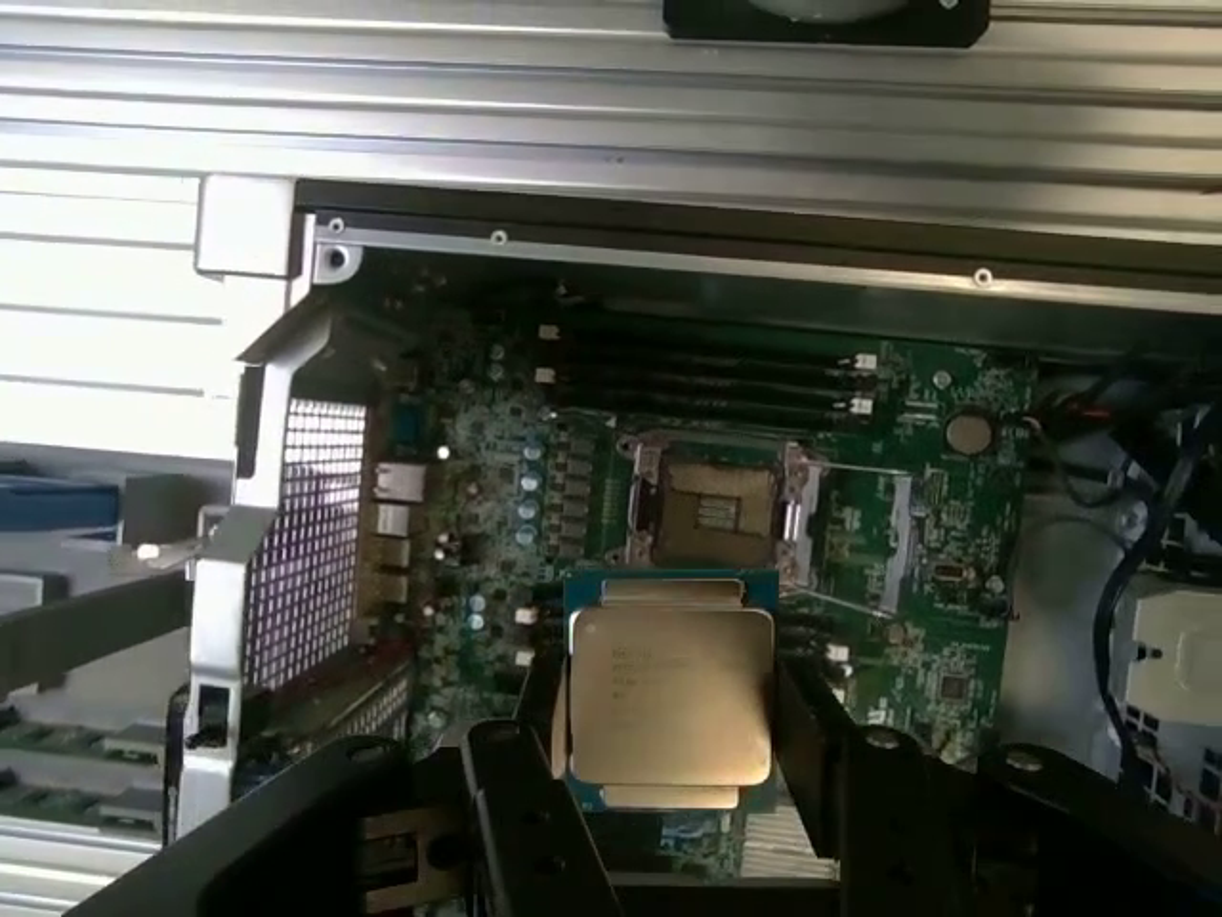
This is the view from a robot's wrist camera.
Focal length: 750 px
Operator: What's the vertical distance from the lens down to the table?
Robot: 0.386 m
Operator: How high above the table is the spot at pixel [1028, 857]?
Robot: 0.291 m
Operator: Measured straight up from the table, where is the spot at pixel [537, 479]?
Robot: 0.024 m
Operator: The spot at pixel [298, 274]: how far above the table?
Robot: 0.167 m
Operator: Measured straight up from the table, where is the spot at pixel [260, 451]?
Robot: 0.152 m
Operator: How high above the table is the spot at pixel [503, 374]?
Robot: 0.019 m
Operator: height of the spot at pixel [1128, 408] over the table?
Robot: 0.020 m
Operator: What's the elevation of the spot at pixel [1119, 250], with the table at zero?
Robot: 0.169 m
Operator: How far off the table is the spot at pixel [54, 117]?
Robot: 0.000 m
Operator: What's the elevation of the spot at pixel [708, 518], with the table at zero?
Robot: 0.016 m
